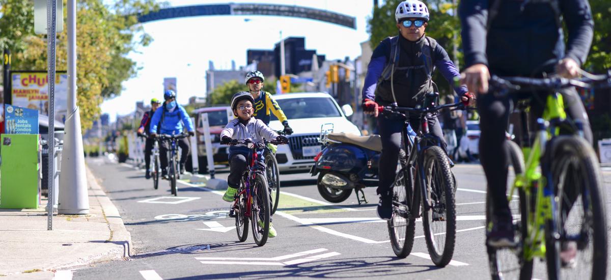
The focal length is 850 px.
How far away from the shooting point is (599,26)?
29.4 metres

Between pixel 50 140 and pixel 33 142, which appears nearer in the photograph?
pixel 50 140

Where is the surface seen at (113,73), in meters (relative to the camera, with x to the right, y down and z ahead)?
(-9.04, -3.15, 40.09)

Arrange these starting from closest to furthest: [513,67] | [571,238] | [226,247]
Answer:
[571,238] → [513,67] → [226,247]

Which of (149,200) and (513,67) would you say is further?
(149,200)

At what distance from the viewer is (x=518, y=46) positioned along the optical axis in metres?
4.34

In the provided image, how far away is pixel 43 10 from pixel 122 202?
4.91 m

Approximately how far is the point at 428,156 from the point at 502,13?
144cm

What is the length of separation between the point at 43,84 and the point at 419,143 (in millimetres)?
17034

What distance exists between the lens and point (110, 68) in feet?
131

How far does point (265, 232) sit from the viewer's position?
7469mm

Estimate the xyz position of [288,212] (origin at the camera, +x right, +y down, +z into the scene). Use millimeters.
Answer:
(-217, 925, 10867)

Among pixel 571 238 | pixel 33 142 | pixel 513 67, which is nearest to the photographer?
pixel 571 238

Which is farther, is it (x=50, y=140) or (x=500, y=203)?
(x=50, y=140)

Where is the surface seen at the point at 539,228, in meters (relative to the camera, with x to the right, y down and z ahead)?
(1.08, 0.41, 3.91)

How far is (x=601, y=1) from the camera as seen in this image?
2964 centimetres

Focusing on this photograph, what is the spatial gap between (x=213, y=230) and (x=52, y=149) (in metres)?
1.92

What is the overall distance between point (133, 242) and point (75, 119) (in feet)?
7.87

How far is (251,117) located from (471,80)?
476 centimetres

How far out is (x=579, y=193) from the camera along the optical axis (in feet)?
12.4

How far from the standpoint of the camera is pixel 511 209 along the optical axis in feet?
14.5

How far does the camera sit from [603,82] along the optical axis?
3.82 m

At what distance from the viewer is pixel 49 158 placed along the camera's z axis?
9008 mm
